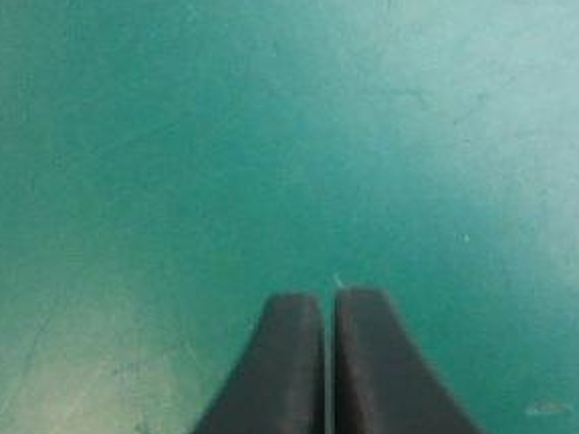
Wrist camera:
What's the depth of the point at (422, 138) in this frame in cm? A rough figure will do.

22

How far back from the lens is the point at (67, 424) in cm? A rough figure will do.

24

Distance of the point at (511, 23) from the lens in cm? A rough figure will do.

22

